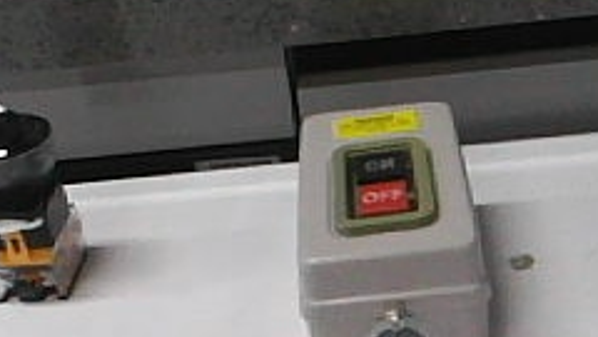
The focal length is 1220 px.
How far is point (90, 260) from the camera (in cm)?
48.6
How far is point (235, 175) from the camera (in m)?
0.532
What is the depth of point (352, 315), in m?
0.380
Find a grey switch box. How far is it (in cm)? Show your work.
Pixel: (397, 293)
Endpoints: (301, 251), (477, 232)
Size in the image = √((477 - 301)² + (251 - 232)²) = 177 px
Real size ≈ 5.4 cm
Depth = focal length · real size / size in the image = 1220 · 5.4 / 177 = 37.2 cm
